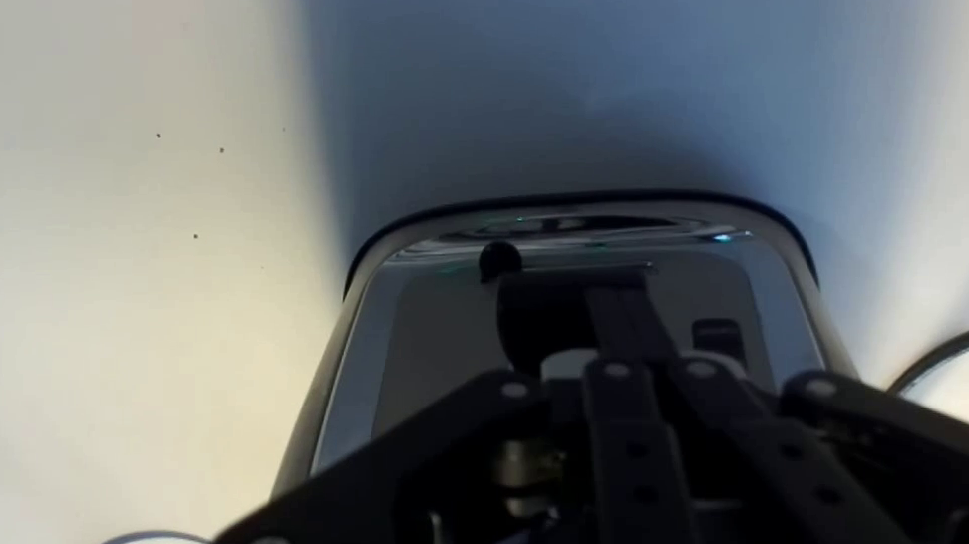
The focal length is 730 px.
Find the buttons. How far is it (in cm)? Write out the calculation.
Position in the image: (718, 335)
Edge pixels: (692, 326), (744, 345)
Size in pixels = sqrt((744 - 692)^2 + (345 - 326)^2) = 55 px
Real size ≈ 1.3 cm
Distance from the camera = focal length * real size / size in pixels = 730 * 1.3 / 55 = 17.3 cm
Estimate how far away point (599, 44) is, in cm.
24.6
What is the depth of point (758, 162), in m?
0.257
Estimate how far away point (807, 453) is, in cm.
9.7
